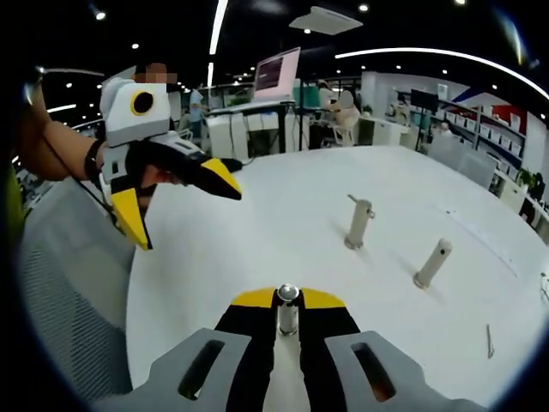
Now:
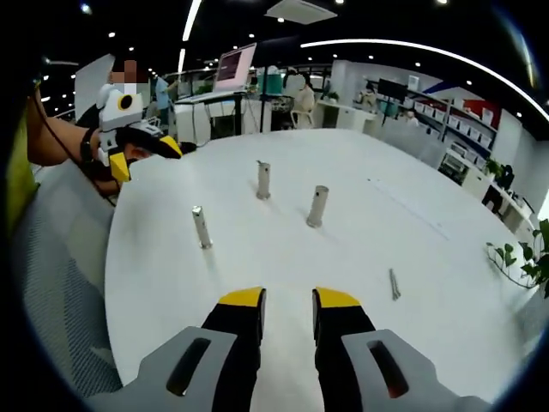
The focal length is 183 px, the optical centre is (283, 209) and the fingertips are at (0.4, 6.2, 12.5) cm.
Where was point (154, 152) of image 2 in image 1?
[191, 183]
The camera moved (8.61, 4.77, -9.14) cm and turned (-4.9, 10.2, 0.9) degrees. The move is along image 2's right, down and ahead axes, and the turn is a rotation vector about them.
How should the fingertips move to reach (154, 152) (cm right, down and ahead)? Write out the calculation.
In image 1: (191, 183)
Lens distortion: too large to triangulate
Depth by eye ≈ 21.1 cm
Right of the camera ≈ -19.1 cm
Down from the camera ≈ -8.5 cm
Offset = (right, down, depth) - fingertips = (-19.1, -8.5, 21.1) - (0.4, 6.2, 12.5) = (-19.5, -14.7, 8.6) cm
Between the fingers? no
